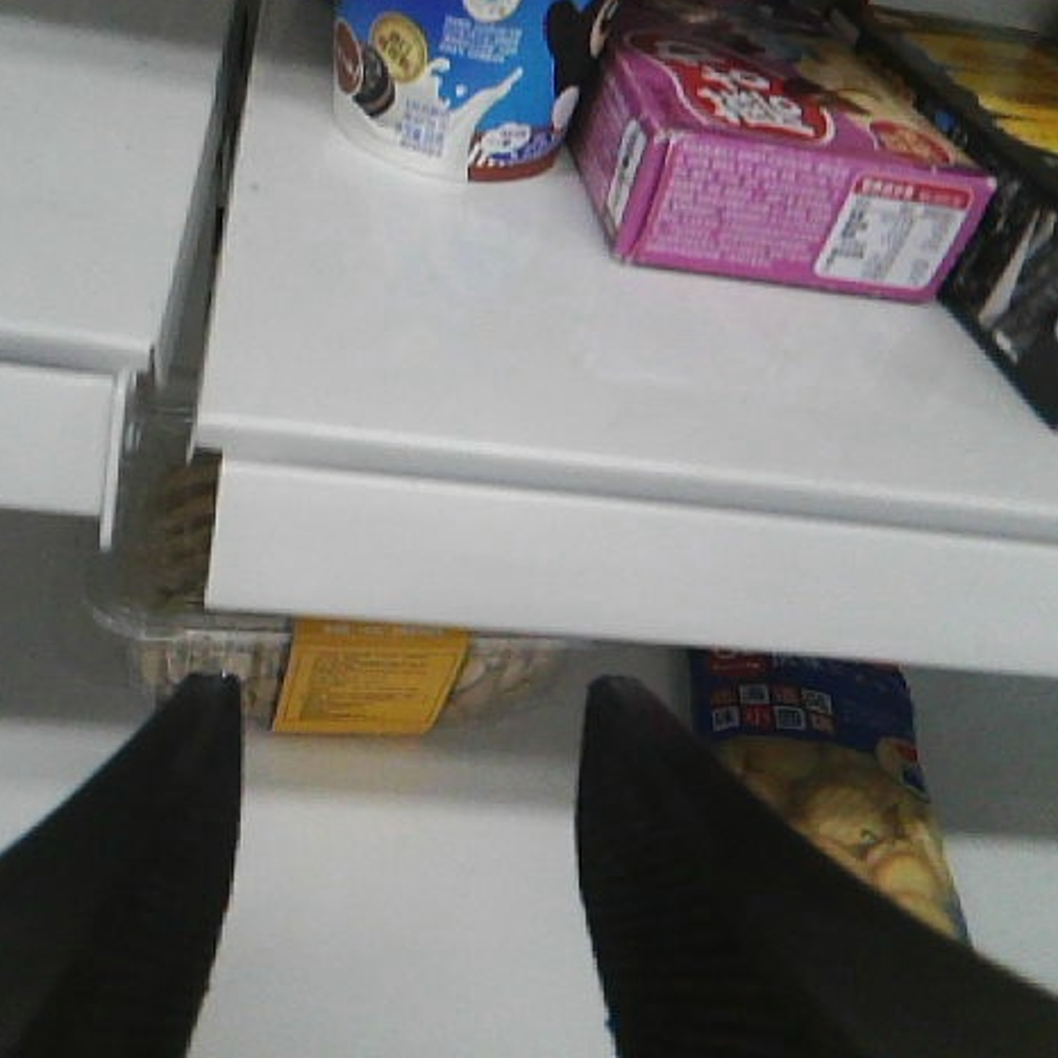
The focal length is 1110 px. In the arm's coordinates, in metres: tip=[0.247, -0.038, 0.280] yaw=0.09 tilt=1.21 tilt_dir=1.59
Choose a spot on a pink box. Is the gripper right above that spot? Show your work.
Pink box: pixel (761, 139)
Going straight down, the gripper lands at: (384, 868)
Error right in the image ≈ 0.082 m
Error up in the image ≈ 0.180 m
Image right, in the arm's axes = (cos(yaw), sin(yaw)) = (cos(0.09), sin(0.09)) = (0.996, 0.090)
Image up, in the arm's axes = (-sin(yaw), cos(yaw)) = (-0.090, 0.996)
Move = error right · image right + error up · image up = 0.082 · (0.996, 0.090) + 0.180 · (-0.090, 0.996) = (0.065, 0.187) m
Goal = tip + move = (0.247, -0.038) + (0.065, 0.187) = (0.312, 0.149) m
Distance to move = √(0.065² + 0.187²) = 0.198 m
Lined up (within 0.02 m)? 0.198 ≥ 0.02, so no
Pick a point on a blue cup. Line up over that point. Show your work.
Blue cup: pixel (455, 62)
Going straight down, the gripper lands at: (384, 868)
Error right in the image ≈ 0.010 m
Error up in the image ≈ 0.209 m
Image right, in the arm's axes = (cos(yaw), sin(yaw)) = (cos(0.09), sin(0.09)) = (0.996, 0.090)
Image up, in the arm's axes = (-sin(yaw), cos(yaw)) = (-0.090, 0.996)
Move = error right · image right + error up · image up = 0.010 · (0.996, 0.090) + 0.209 · (-0.090, 0.996) = (-0.009, 0.209) m
Goal = tip + move = (0.247, -0.038) + (-0.009, 0.209) = (0.238, 0.171) m
Distance to move = √((-0.009)² + 0.209²) = 0.209 m
Lined up before the move (within 0.02 m)? 0.209 ≥ 0.02, so no
